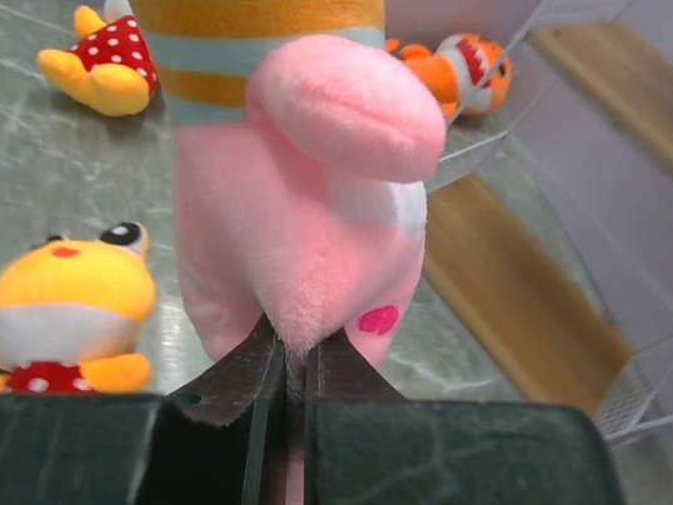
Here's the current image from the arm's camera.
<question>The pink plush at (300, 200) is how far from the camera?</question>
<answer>10.7 centimeters</answer>
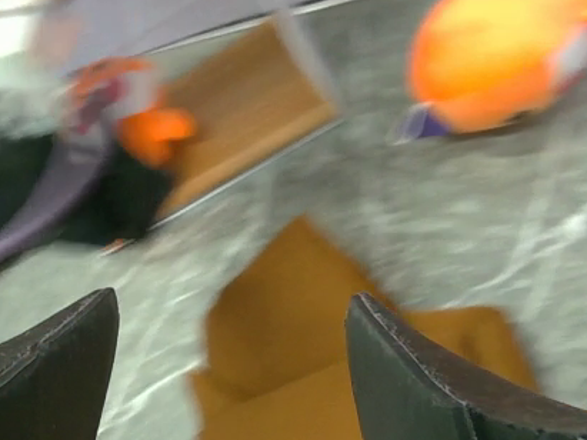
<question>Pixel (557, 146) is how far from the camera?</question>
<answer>43.8 centimeters</answer>
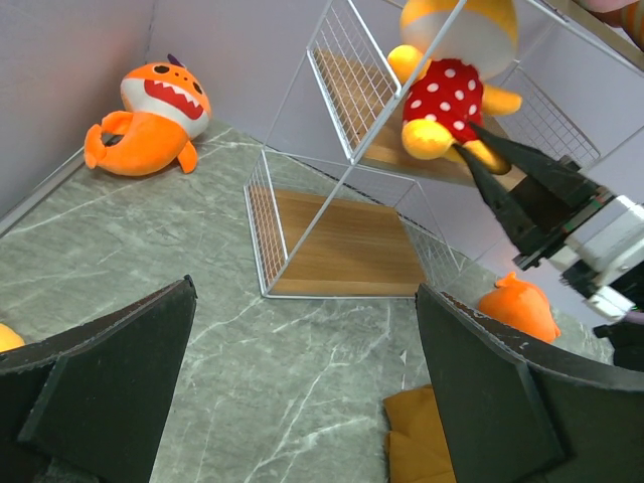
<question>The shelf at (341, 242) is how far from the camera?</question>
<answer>62.5 centimeters</answer>
